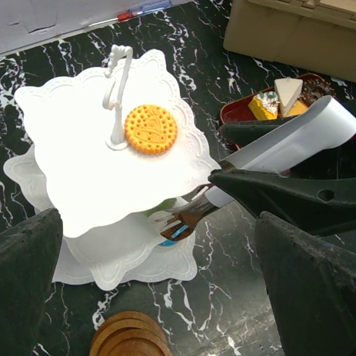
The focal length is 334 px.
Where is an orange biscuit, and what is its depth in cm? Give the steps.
Position in the image: (150, 128)
Opposite edges: (124, 129), (178, 129)
Size in pixels = 178 - 124 = 54 px
Real size ~ 4.8 cm
Distance = focal length * real size / size in pixels = 334 * 4.8 / 54 = 29.7 cm
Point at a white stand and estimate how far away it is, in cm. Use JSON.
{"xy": [74, 141], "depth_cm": 29.3}
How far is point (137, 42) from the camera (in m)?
0.660
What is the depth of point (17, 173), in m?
0.388
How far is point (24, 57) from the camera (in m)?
0.619
